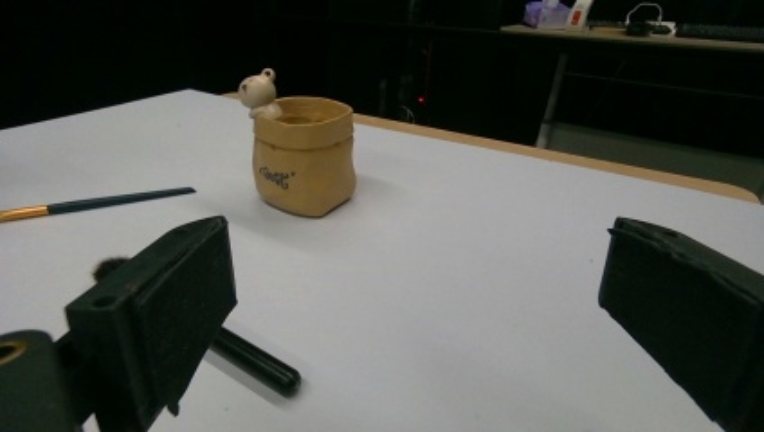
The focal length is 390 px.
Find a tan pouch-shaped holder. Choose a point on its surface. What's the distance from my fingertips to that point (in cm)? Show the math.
Where the fingertips would meet: at (412, 238), depth ≈ 11.2 cm
Tan pouch-shaped holder: at (303, 170), depth ≈ 28.7 cm
Forward = object depth − fingertip depth = 28.7 − 11.2 = 17.5 cm
Right of the fingertips ≈ -6.6 cm
Down from the fingertips ≈ -4.0 cm
Straight-line distance = √(forward² + right² + down²) = √(17.5² + (-6.6)² + (-4.0)²) = 19.1 cm
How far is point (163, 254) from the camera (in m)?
0.069
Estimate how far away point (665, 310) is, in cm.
7.5
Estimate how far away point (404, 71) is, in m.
2.011
